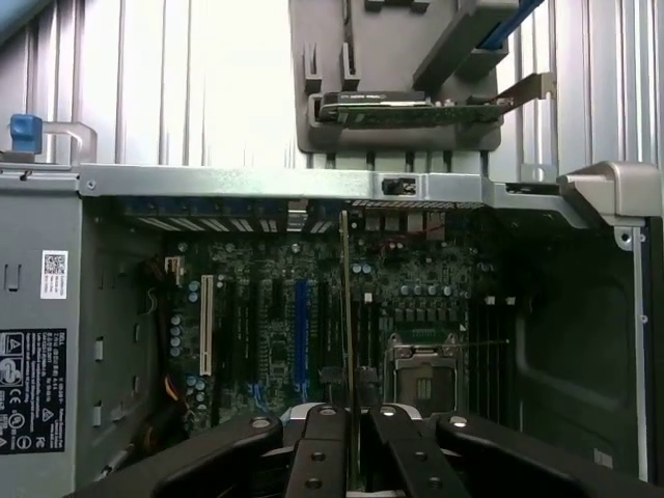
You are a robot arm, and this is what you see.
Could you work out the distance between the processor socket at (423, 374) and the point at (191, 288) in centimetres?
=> about 22.5cm
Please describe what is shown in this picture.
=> The picture shows a black gripper over an open computer case with an exposed motherboard, with a grey plastic part and a circuit board lying beside the case on a ridged metallic surface.
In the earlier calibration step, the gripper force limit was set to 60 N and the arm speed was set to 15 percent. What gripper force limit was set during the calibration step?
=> The gripper force limit was set to 60 N.
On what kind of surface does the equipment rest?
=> A ridged, silvery metallic surface.
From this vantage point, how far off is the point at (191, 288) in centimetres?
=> about 35.7cm
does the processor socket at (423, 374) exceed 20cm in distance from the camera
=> yes
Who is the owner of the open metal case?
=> The owner of the case cannot be determined from the photo.
